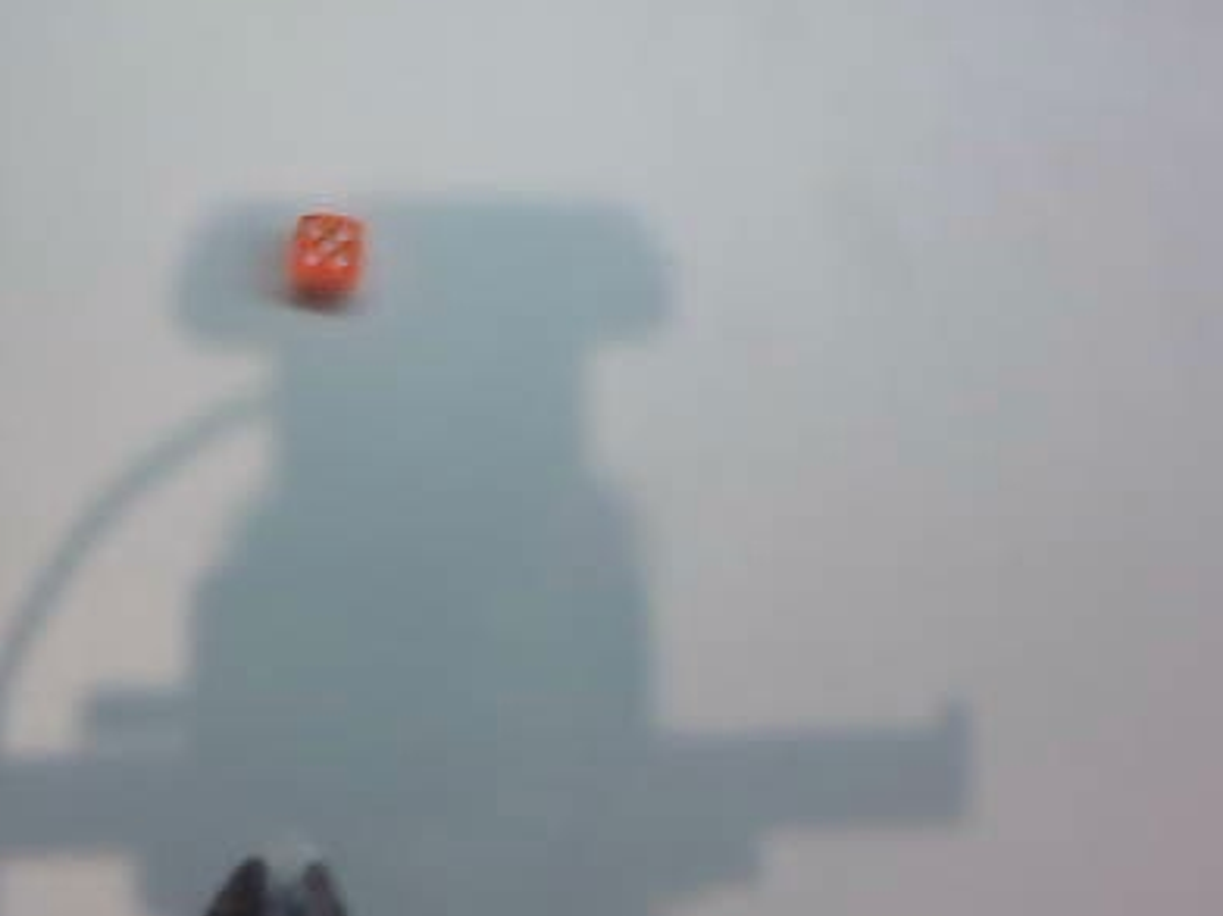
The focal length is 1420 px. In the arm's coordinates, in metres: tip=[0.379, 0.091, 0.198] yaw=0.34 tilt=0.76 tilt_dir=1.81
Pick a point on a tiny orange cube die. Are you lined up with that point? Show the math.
Tiny orange cube die: pixel (323, 254)
Spot straight below the gripper: (285, 704)
Error right in the image: about 0.003 m
Error up in the image: about 0.078 m
Image right, in the arm's axes = (cos(yaw), sin(yaw)) = (cos(0.34), sin(0.34)) = (0.943, 0.333)
Image up, in the arm's axes = (-sin(yaw), cos(yaw)) = (-0.333, 0.943)
Move = error right * image right + error up * image up = 0.003 * (0.943, 0.333) + 0.078 * (-0.333, 0.943) = (-0.023, 0.075) m
Target = tip + move = (0.379, 0.091) + (-0.023, 0.075) = (0.356, 0.166) m
Length of the move = sqrt((-0.023)^2 + 0.075^2) = 0.078 m
Lined up (within 0.02 m)? 0.078 >= 0.02, so no
